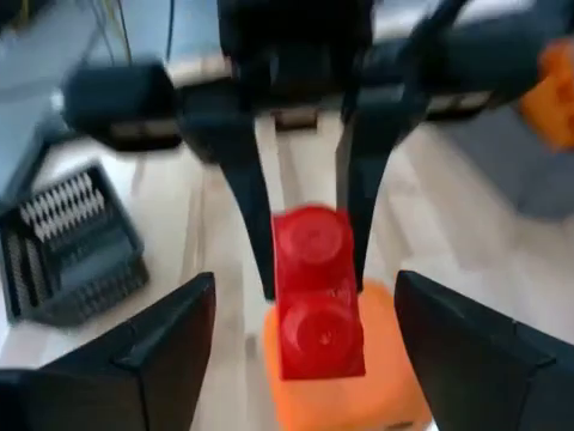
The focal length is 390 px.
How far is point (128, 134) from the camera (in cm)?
16.9
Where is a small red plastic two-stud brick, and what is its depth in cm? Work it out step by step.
Pixel: (315, 287)
Edge pixels: (312, 206), (323, 378)
Apparent span = √((323 − 312)² + (378 − 206)²) = 172 px
True span ≈ 5.7 cm
Depth = focal length × true span ÷ apparent span = 390 × 5.7 ÷ 172 = 12.9 cm
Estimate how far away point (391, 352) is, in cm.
19.3
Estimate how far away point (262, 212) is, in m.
0.16
